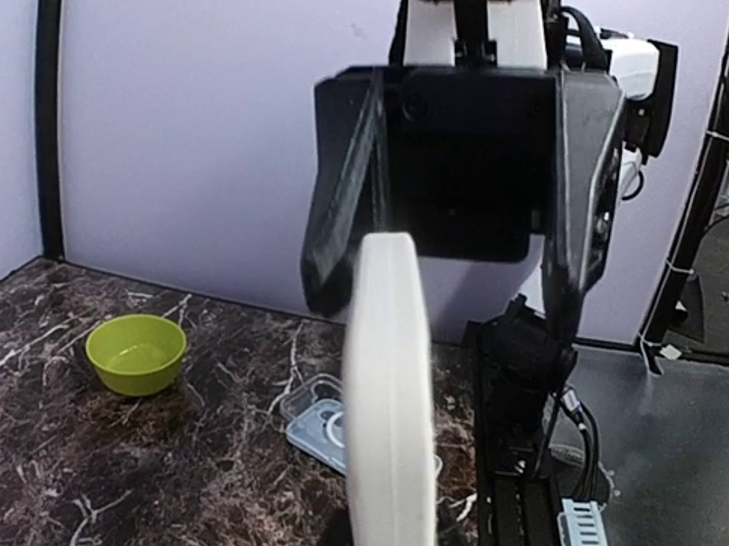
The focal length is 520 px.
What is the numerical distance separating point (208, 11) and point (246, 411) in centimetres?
52.6

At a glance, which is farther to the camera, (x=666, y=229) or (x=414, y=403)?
(x=666, y=229)

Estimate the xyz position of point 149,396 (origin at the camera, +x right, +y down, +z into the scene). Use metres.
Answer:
(-0.234, 0.135, 0.522)

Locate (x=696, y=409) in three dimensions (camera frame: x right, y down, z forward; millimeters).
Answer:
(462, 197, 605)

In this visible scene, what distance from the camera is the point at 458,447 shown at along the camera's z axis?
524mm

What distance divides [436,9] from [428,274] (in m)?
0.599

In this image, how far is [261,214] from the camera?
0.740 metres

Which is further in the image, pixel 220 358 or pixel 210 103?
pixel 210 103

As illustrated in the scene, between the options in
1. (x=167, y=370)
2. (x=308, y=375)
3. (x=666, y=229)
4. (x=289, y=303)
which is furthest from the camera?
(x=289, y=303)

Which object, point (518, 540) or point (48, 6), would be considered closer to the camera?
point (518, 540)

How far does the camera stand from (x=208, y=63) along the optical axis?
66.3 centimetres

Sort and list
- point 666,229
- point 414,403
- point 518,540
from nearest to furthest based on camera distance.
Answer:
point 414,403
point 518,540
point 666,229

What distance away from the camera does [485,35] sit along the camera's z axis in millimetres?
161

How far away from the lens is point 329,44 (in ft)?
2.056

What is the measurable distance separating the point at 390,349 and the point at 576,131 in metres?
0.092

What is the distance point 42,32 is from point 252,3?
36.4cm

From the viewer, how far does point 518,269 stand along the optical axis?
28.29 inches

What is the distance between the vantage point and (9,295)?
0.634m

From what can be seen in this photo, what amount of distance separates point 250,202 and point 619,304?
0.575 m

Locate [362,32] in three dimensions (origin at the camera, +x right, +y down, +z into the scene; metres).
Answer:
(-0.004, -0.308, 0.614)

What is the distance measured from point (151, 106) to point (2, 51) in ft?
0.856

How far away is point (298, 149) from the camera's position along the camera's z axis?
2.269 ft

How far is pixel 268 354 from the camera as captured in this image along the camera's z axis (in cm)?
63.2
